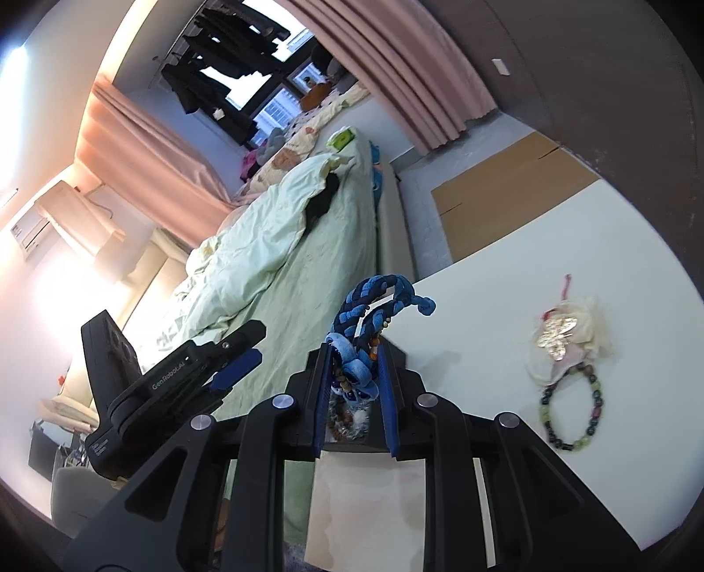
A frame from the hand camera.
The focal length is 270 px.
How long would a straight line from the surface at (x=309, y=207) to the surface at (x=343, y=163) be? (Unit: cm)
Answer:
They're about 21.1 centimetres apart.
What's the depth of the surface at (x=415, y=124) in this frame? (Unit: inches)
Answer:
54.0 inches from the camera.
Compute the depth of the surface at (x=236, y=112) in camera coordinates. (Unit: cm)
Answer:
Depth: 179.5 centimetres.
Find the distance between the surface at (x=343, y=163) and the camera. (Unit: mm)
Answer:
Looks like 862 millimetres.
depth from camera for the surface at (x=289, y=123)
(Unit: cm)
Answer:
Somewhere near 222.5 centimetres.
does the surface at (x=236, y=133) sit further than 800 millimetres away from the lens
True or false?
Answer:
True
